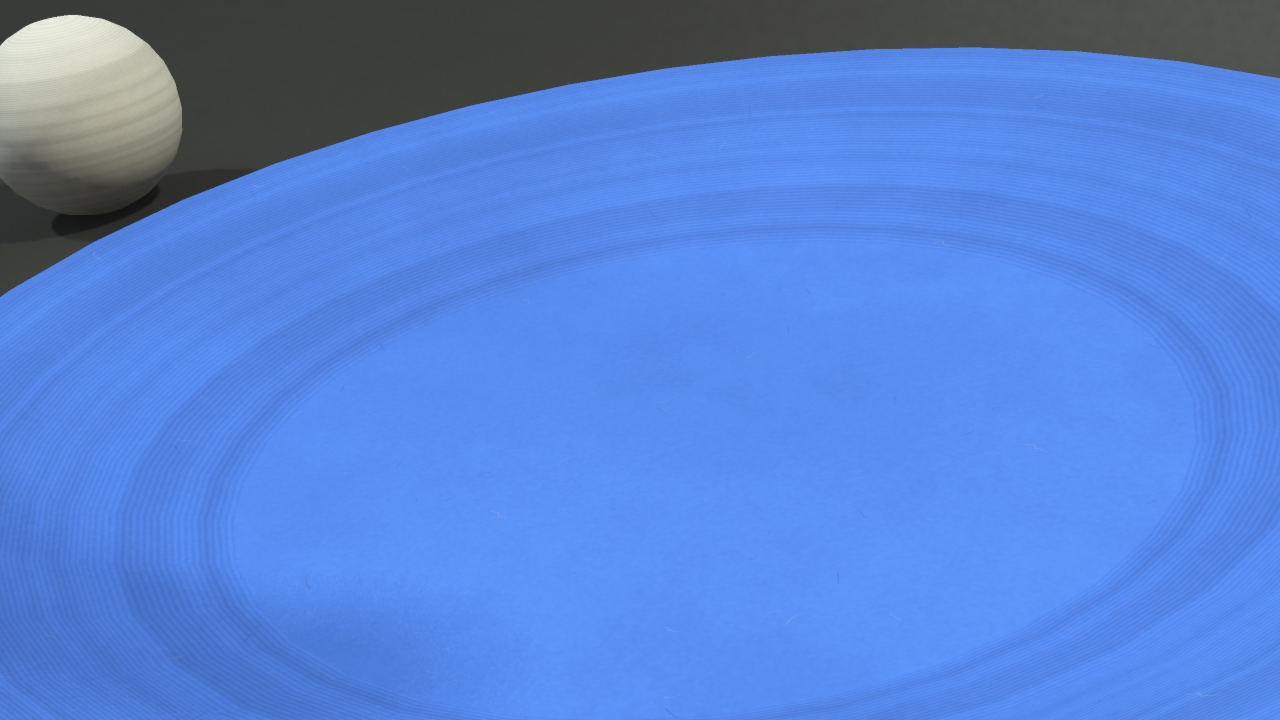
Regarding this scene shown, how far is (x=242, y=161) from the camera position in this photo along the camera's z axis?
0.391 meters

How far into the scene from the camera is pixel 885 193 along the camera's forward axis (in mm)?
289

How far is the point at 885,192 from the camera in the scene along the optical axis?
0.289 meters

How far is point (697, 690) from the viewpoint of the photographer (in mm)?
177

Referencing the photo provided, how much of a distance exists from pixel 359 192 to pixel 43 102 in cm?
8.6

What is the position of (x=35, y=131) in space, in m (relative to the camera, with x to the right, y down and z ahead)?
(-0.124, -0.047, 0.343)

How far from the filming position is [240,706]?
0.583 ft

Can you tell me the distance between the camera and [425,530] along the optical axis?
0.216 m

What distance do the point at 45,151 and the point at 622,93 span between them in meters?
0.122

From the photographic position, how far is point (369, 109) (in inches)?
16.36

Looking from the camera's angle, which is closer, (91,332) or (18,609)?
(18,609)

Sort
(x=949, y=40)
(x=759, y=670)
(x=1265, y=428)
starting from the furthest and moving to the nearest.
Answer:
(x=949, y=40) → (x=1265, y=428) → (x=759, y=670)

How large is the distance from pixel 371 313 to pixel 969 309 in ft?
0.319

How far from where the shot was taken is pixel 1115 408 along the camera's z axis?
0.219m

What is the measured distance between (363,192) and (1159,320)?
14.0 centimetres

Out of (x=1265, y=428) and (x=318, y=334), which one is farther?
(x=318, y=334)

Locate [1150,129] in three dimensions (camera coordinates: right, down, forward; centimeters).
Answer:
(8.3, -3.8, 27.3)

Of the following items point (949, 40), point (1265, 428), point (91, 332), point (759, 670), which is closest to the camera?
point (759, 670)

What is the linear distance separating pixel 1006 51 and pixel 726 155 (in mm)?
54

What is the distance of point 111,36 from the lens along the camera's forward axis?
1.157 feet

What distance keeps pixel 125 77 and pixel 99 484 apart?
0.484 ft

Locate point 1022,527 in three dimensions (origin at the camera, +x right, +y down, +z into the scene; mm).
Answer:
(45, 20, 196)
